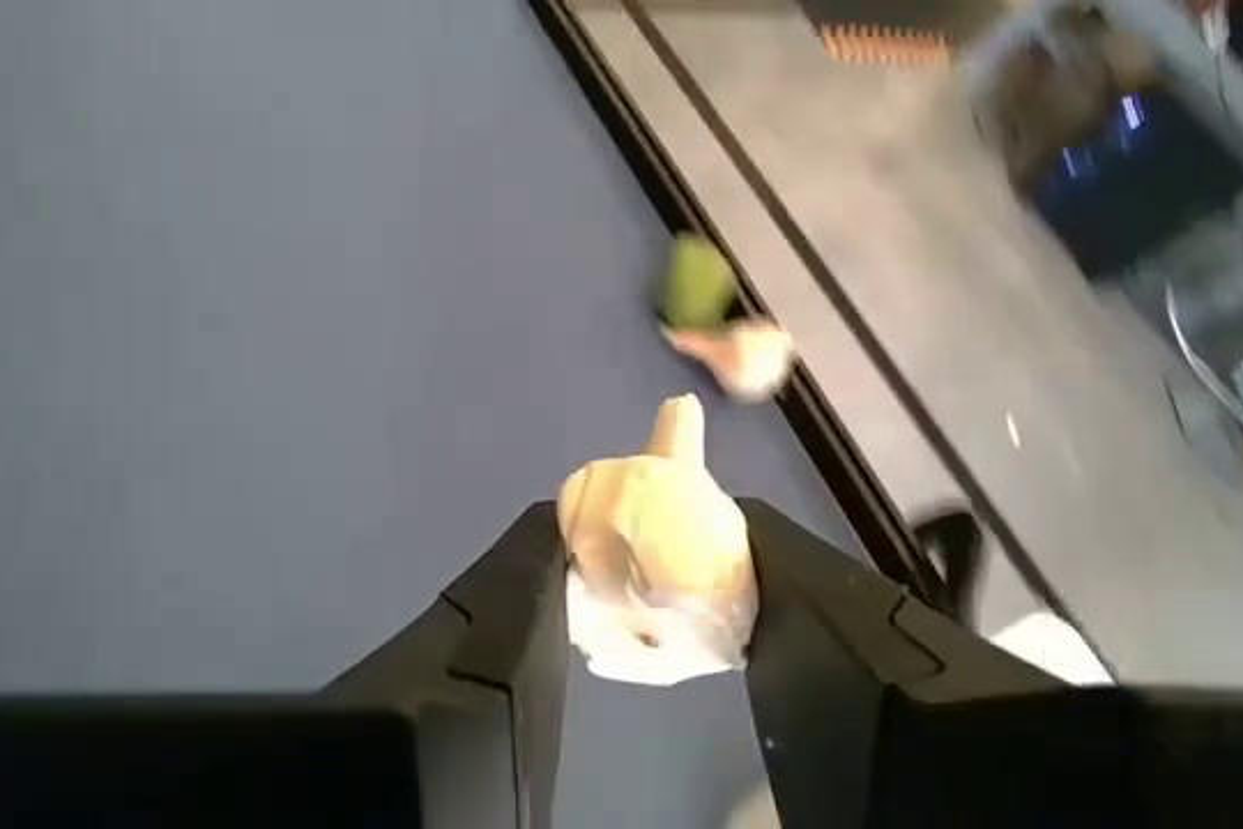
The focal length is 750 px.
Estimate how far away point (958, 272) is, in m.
2.118
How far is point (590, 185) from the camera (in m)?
0.504
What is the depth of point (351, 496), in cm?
34.8
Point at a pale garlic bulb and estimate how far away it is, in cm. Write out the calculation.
Pixel: (657, 535)
Opposite edges: (635, 455), (675, 682)
Apparent size = sqrt((675 - 635)**2 + (682 - 455)**2) = 230 px
Physical size ~ 3.1 cm
Depth = focal length * physical size / apparent size = 750 * 3.1 / 230 = 10.1 cm
